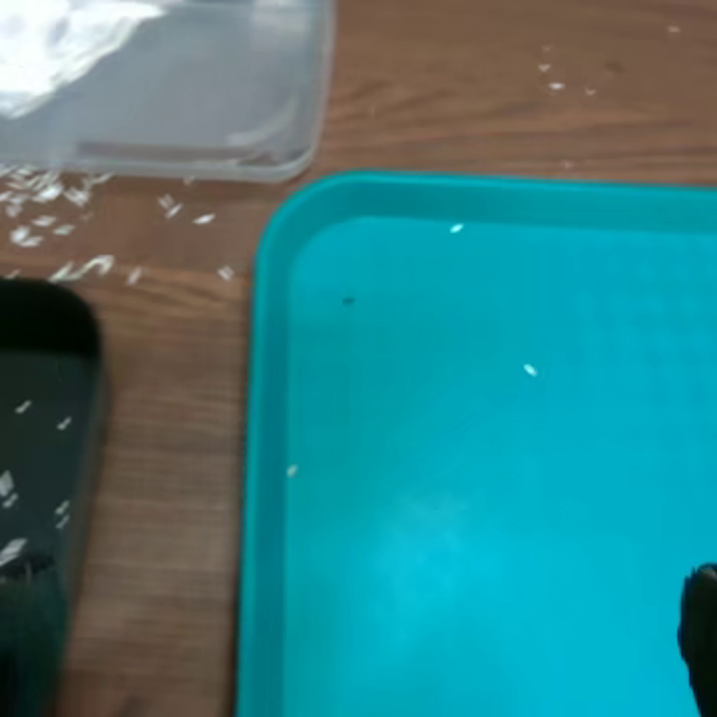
The gap between the jaw tips and the big teal tray @ 606,385 is about 7.9 in.
